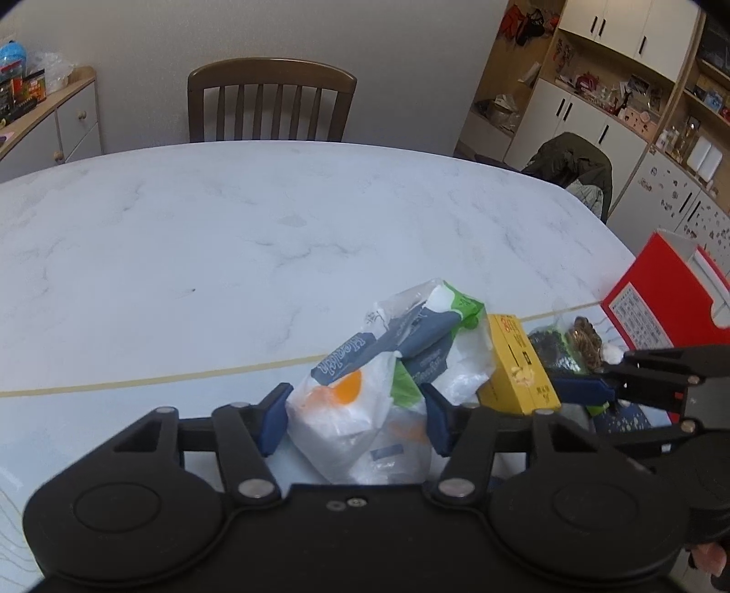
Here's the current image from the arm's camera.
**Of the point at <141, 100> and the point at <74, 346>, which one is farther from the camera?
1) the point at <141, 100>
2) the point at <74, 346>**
1)

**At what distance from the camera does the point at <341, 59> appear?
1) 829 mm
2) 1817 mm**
1)

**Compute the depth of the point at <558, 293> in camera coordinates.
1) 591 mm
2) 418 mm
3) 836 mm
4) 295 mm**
4)

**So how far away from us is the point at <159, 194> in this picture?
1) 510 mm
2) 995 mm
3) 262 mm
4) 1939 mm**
3)

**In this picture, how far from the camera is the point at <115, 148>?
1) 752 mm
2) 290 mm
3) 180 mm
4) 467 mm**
1)

